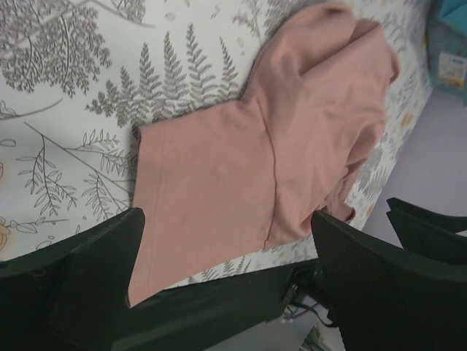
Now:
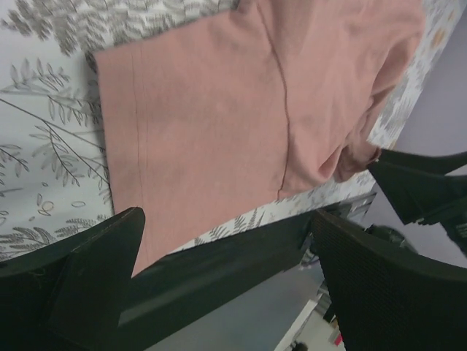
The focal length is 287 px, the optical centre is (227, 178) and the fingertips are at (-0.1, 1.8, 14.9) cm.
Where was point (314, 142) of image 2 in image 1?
[297, 201]
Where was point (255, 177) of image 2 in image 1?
[245, 227]
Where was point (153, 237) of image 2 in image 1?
[156, 271]
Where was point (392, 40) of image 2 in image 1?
[362, 124]
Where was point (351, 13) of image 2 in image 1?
[327, 105]
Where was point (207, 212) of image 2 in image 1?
[202, 254]
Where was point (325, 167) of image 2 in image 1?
[306, 223]
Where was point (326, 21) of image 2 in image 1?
[308, 110]
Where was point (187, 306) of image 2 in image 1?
[175, 345]
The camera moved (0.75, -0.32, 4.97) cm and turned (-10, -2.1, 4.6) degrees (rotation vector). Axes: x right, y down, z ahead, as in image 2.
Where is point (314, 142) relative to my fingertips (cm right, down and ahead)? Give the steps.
Match in image 1: (297, 201)
Lens distortion: small
Corrected for the turn = (297, 201) rotated by (10, 2.1, -4.6) degrees = (308, 145)
Parallax in x = 308 - 314 = -6 px, too small to triangulate
Depth by eye ≈ 28.4 cm
Right of the camera = (x - centre x) · depth / focal length = (314 - 227) · 28.4 / 287 = 8.6 cm
Down from the camera = (y - centre y) · depth / focal length = (142 - 178) · 28.4 / 287 = -3.6 cm
From the fingertips = (right, down, depth) - fingertips = (8.6, -3.6, 28.4) - (-0.1, 1.8, 14.9) = (8.7, -5.4, 13.5) cm
Would closing now pinch that exact spot? no
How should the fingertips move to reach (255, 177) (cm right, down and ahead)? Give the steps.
Match in image 1: (245, 227)
Lens distortion: small
Corrected for the turn = (245, 227) rotated by (10, 2.1, -4.6) degrees = (257, 175)
Parallax in x = 257 - 255 = 2 px, too small to triangulate
Depth by eye ≈ 27.8 cm
Right of the camera = (x - centre x) · depth / focal length = (255 - 227) · 27.8 / 287 = 2.7 cm
Down from the camera = (y - centre y) · depth / focal length = (177 - 178) · 27.8 / 287 = -0.1 cm
From the fingertips = (right, down, depth) - fingertips = (2.7, -0.1, 27.8) - (-0.1, 1.8, 14.9) = (2.8, -1.9, 12.9) cm
Would closing now pinch that exact spot? no
